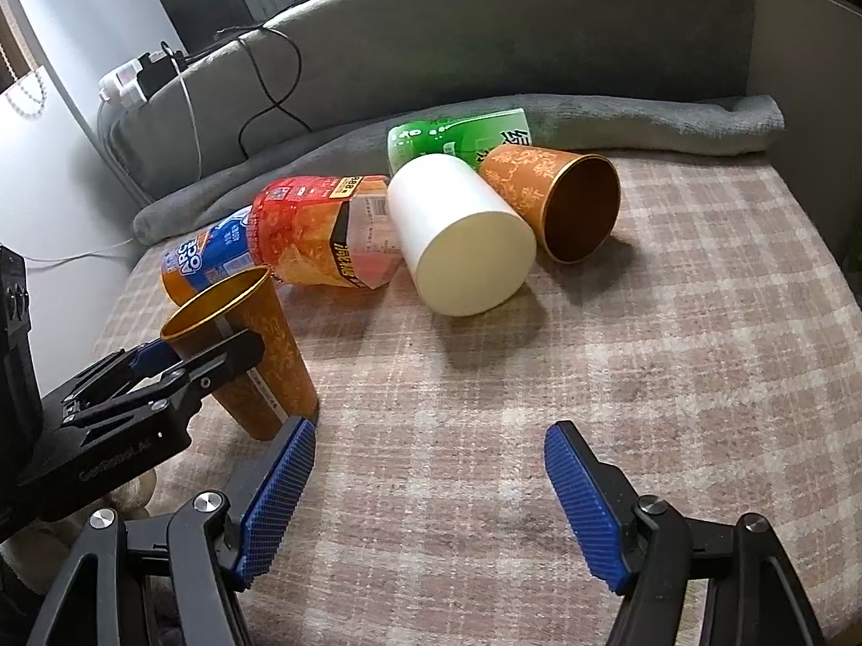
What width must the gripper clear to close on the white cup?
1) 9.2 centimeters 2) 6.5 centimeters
2)
